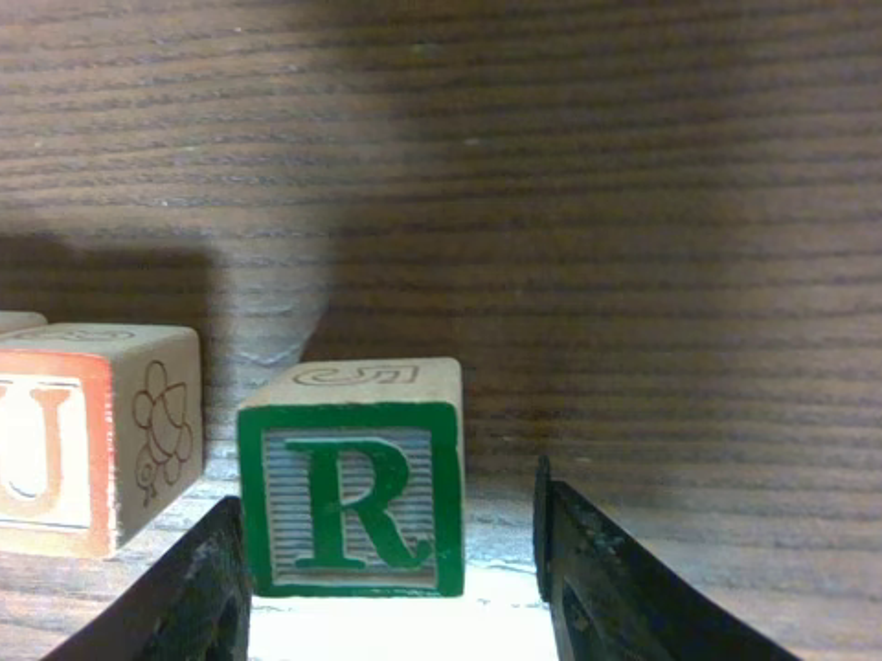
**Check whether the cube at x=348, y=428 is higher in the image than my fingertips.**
Yes.

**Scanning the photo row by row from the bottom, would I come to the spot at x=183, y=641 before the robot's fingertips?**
Yes.

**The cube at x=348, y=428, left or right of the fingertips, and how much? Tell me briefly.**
Roughly 0.4 cm to the left.

